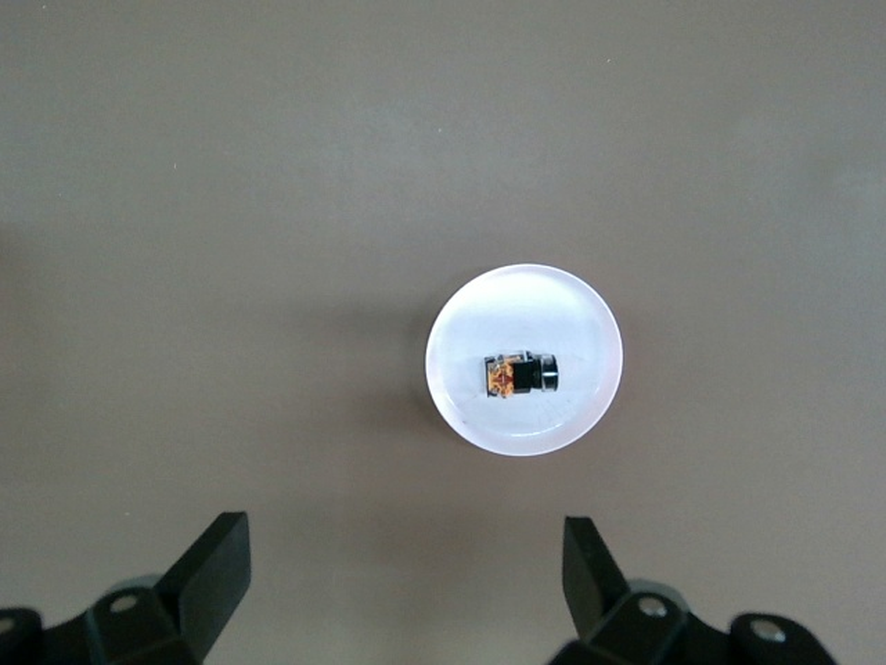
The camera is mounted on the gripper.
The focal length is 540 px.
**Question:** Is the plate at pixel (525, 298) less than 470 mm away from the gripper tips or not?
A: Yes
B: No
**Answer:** A

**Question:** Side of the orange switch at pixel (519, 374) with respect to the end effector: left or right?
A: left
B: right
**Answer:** B

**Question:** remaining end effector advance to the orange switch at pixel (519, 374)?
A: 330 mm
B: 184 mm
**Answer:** A

